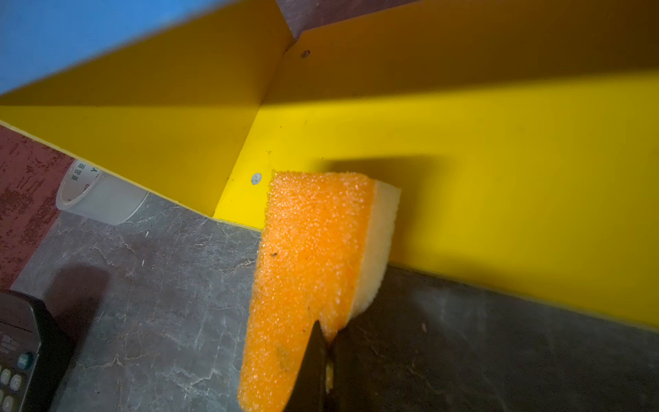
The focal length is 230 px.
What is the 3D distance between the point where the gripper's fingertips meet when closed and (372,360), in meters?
0.044

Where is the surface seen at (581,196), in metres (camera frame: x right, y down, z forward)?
(0.111, -0.001, 0.100)

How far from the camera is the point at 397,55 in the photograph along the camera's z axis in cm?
17.3

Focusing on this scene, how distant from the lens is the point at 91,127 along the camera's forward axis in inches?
4.85

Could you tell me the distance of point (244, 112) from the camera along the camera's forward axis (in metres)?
0.206

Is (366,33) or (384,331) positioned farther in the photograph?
(366,33)

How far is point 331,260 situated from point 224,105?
15.8 cm

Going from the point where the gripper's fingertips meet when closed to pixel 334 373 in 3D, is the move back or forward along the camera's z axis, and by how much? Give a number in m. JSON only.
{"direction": "back", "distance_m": 0.023}

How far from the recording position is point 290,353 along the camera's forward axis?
100 mm

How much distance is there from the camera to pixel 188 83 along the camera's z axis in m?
0.162

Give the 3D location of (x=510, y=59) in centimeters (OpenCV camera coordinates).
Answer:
(11.0, -7.8, 13.7)

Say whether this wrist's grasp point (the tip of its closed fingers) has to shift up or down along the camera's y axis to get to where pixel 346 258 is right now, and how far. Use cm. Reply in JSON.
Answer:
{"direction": "up", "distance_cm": 2.9}

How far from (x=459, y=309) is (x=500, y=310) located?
1.6 cm

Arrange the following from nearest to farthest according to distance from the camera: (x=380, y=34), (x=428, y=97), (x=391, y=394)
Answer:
(x=391, y=394)
(x=428, y=97)
(x=380, y=34)

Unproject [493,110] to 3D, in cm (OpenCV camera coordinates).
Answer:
(9.4, -4.7, 12.9)

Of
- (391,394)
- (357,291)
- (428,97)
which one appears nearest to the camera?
(357,291)

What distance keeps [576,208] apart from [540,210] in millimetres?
12

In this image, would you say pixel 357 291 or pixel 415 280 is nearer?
pixel 357 291

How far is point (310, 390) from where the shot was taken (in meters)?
0.061

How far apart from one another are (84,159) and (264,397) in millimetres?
146

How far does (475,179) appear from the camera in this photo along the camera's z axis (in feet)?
0.393

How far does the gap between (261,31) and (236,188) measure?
135 mm

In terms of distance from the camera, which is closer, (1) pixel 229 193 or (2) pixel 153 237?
(1) pixel 229 193

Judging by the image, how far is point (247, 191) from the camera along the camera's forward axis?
0.184 metres

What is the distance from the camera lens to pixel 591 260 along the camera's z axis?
9.2 centimetres

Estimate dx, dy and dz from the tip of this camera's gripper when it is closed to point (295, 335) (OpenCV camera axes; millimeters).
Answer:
(-12, 4, 5)

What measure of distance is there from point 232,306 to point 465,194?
0.534 ft
